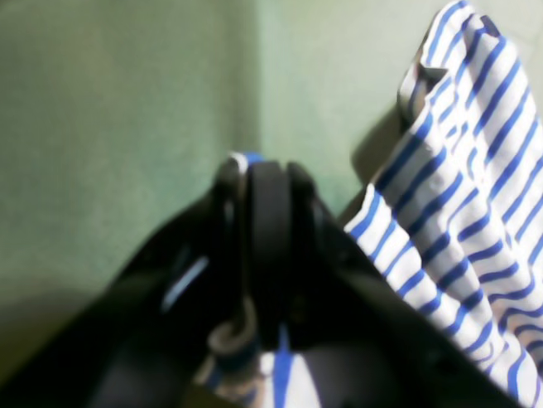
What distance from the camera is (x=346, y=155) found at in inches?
10.23

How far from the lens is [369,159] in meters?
0.27

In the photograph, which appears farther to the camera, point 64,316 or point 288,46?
point 288,46

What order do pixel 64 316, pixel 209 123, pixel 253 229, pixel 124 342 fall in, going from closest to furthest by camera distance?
pixel 124 342
pixel 253 229
pixel 64 316
pixel 209 123

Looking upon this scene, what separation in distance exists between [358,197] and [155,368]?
0.20 meters

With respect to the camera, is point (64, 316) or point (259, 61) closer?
point (64, 316)

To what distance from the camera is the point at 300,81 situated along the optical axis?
255mm

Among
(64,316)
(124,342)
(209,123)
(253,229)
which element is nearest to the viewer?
(124,342)

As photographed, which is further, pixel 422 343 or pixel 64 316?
pixel 64 316

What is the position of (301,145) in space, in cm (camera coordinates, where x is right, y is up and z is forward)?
(1.6, 3.1, 24.3)

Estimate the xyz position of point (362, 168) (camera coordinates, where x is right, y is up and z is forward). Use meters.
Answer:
(0.052, 0.020, 0.264)

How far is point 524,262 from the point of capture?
27.5 cm

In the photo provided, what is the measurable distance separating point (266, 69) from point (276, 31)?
0.03 meters

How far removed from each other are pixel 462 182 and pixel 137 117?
0.18 meters

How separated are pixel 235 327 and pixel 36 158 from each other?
0.384ft

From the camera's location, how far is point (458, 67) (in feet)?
1.12

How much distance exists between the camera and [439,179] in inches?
9.76

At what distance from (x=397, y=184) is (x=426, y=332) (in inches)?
7.91

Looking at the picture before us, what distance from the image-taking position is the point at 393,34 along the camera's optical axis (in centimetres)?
31.3

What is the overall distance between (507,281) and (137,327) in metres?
0.26

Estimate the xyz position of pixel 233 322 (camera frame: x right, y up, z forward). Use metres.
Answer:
(-0.009, -0.027, 0.101)

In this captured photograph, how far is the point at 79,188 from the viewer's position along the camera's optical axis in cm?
17.6

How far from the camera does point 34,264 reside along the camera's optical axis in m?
0.16
